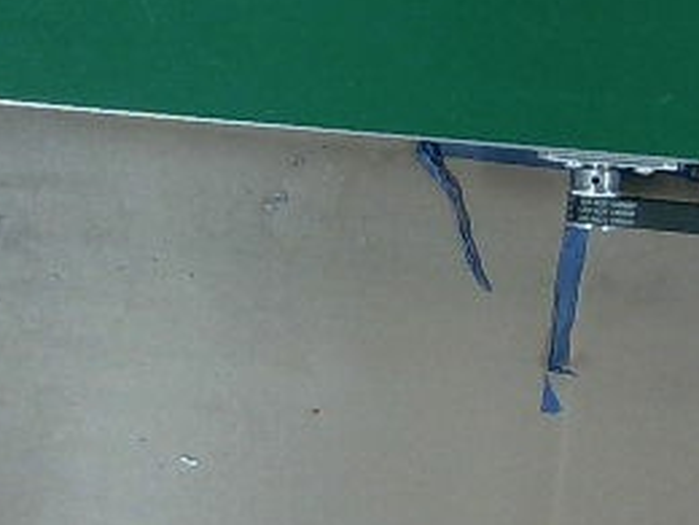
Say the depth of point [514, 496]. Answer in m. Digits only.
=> 0.497
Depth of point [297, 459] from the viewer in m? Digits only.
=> 0.503
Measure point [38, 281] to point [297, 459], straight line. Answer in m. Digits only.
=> 0.121
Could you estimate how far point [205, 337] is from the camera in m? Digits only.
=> 0.502
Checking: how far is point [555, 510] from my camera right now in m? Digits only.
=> 0.496
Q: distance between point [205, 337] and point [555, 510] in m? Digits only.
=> 0.153
